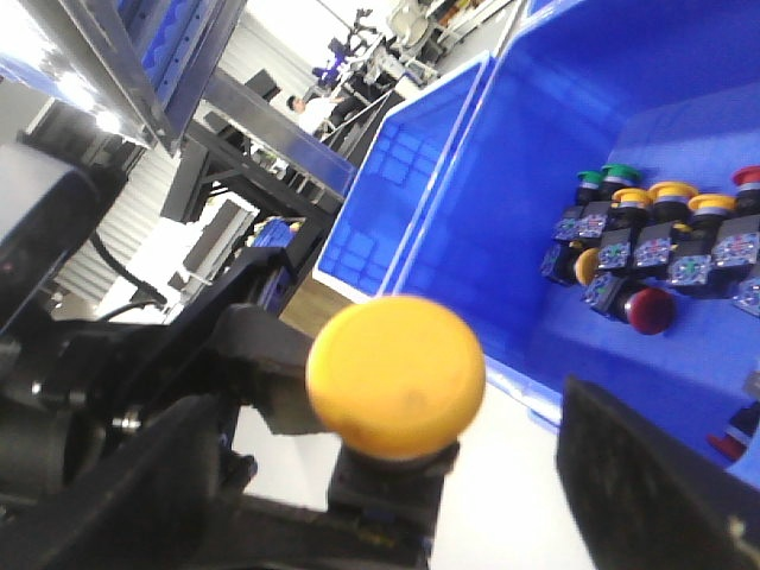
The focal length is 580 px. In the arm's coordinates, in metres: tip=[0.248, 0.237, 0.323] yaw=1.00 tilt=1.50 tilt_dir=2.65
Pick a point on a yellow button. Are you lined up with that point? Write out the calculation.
Yellow button: at (397, 365)
Where the gripper would land if lowered straight down: (391, 432)
Gap right in the image ~ 0.007 m
Gap up in the image ~ 0.011 m
Image right, in the arm's axes = (cos(yaw), sin(yaw)) = (cos(1.00), sin(1.00)) = (0.540, 0.841)
Image up, in the arm's axes = (-sin(yaw), cos(yaw)) = (-0.841, 0.540)
Move = gap right * image right + gap up * image up = 0.007 * (0.540, 0.841) + 0.011 * (-0.841, 0.540) = (-0.005, 0.012) m
New position = tip + move = (0.248, 0.237) + (-0.005, 0.012) = (0.243, 0.249) m
Distance to move = sqrt((-0.005)**2 + 0.012**2) = 0.013 m
Lined up (within 0.02 m)? 0.013 < 0.02, so yes
